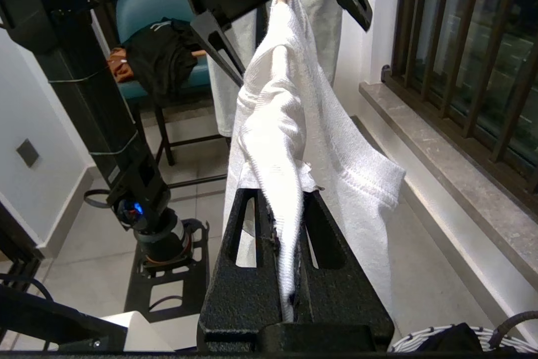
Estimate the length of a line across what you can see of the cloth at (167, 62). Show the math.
Physical span ~ 22.3 cm
Edge pixels: (149, 25), (180, 88)
Span in the image = sqrt((180 - 149)**2 + (88 - 25)**2) = 70 px
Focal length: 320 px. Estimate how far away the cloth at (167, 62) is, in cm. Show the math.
Depth = focal length * physical span / span in the image = 320 * 22.3 / 70 = 101.9 cm
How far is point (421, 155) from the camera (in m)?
1.013
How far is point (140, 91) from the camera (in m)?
1.108
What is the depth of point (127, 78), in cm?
109.7
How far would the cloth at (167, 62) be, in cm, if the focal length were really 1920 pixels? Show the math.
Depth = focal length * physical span / span in the image = 1920 * 22.3 / 70 = 611.7 cm
